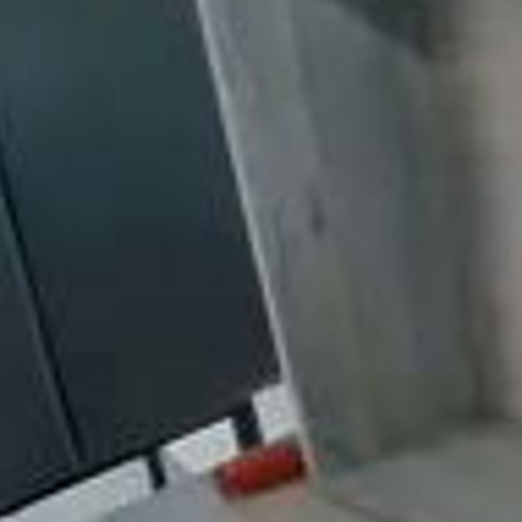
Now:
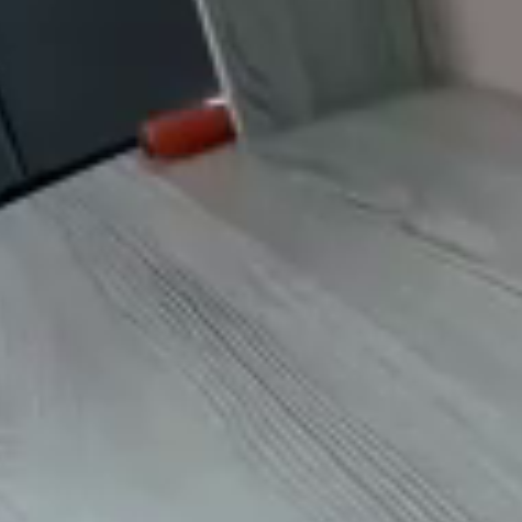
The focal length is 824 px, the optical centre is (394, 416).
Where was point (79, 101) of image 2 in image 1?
[145, 411]
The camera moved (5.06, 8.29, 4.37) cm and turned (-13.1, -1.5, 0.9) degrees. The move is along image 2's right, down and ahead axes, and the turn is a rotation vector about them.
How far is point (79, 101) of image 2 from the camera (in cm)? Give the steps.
Match in image 1: (145, 411)
Lens distortion: too large to triangulate
Estimated depth ≈ 57.2 cm
